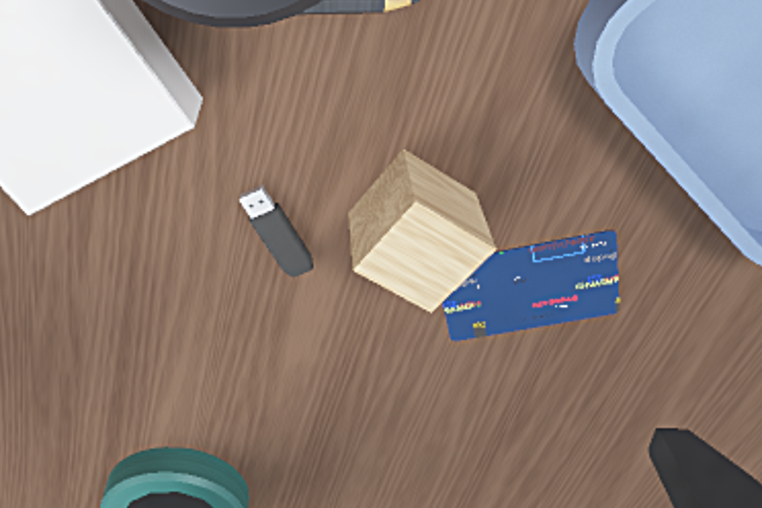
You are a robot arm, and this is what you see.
Operator: Please identify which of pixel (617,447) and the box near (50,76) is closest to the gripper fingertips.
Robot: the box near (50,76)
Operator: Under 0.1 m from my fingertips to the card? Yes or no?
Robot: no
Operator: Based on this wrist cam shot, is the plug left of where the TCP is now? Yes or no?
Robot: yes
Operator: How far is the block near (418,232) from the end effector fingertips? Roughly is fine.
Robot: 0.18 m
Operator: How far is pixel (312,185) from my fingertips? Roughly is fine.
Robot: 0.21 m
Operator: Please report the left/right offset of pixel (560,367) from the gripper. Roughly is fine.
Robot: 0.14 m to the right
